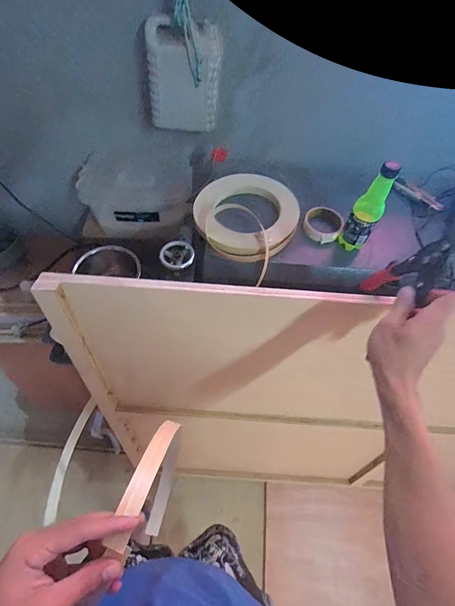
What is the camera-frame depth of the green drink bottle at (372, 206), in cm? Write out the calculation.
Edge pixels: (398, 163), (342, 247)
True span across the line of sight ≈ 20.0 cm
Span in the image = sqrt((398 - 342)^2 + (247 - 163)^2) = 101 px
Focal length ≈ 320 px
Distance = focal length * true span / span in the image = 320 * 20.0 / 101 = 63.4 cm
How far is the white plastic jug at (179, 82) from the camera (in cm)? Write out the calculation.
Edge pixels: (166, 14), (166, 129)
True span across the line of sight ≈ 29.3 cm
Span in the image = 129 - 14 = 115 px
Distance = focal length * true span / span in the image = 320 * 29.3 / 115 = 81.5 cm
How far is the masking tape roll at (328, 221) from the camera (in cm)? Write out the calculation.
Edge pixels: (302, 225), (343, 225)
True span across the line of sight ≈ 9.3 cm
Span in the image = 343 - 302 = 41 px
Distance = focal length * true span / span in the image = 320 * 9.3 / 41 = 72.6 cm
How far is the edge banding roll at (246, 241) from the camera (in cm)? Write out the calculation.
Edge pixels: (192, 216), (300, 216)
True span across the line of sight ≈ 23.7 cm
Span in the image = 300 - 192 = 108 px
Distance = focal length * true span / span in the image = 320 * 23.7 / 108 = 70.2 cm
